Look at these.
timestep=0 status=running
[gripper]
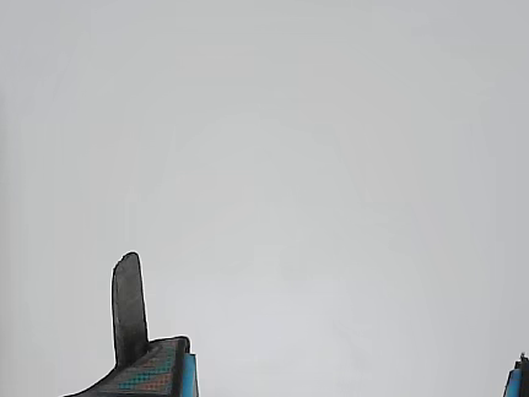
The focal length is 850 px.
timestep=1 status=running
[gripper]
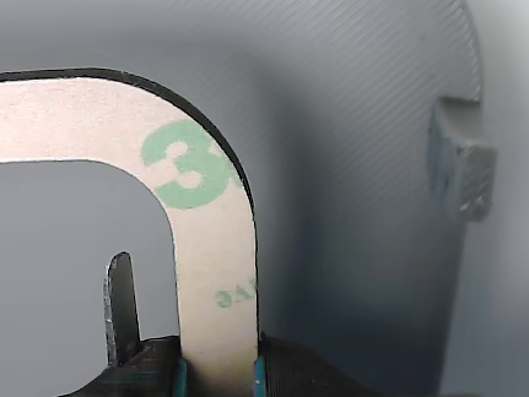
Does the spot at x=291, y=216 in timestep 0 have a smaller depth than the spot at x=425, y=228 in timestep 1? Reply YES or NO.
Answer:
NO
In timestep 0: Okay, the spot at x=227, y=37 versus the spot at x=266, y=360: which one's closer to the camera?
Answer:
the spot at x=266, y=360
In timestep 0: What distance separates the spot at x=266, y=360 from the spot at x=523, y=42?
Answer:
17.0 centimetres
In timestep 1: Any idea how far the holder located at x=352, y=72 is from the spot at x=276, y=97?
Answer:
1.3 centimetres
